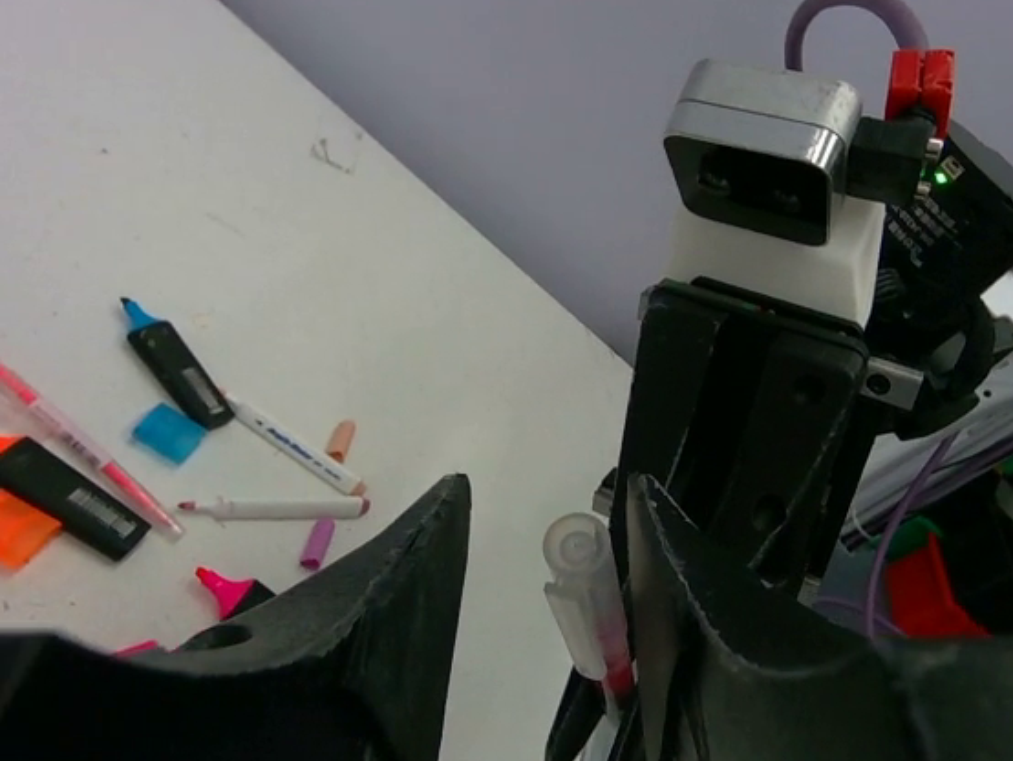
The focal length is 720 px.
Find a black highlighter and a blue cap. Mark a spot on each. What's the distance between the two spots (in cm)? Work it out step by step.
Black highlighter: at (152, 337), depth ~ 42.4 cm
Blue cap: at (165, 430), depth ~ 39.9 cm
Offset in the image plane ~ 5.8 cm
Depth offset = 42.4 - 39.9 = 2.5 cm
Distance = sqrt(offset in the image plane**2 + depth offset**2) = sqrt(5.8**2 + 2.5**2) = 6.3 cm
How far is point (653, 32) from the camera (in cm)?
70.6
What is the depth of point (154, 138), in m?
0.547
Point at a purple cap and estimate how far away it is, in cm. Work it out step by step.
Pixel: (315, 549)
Edge pixels: (308, 567), (328, 518)
Size in pixels = sqrt((328 - 308)**2 + (567 - 518)**2) = 53 px
True size ~ 3.3 cm
Depth = focal length * true size / size in pixels = 720 * 3.3 / 53 = 44.8 cm
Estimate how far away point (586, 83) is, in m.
0.742
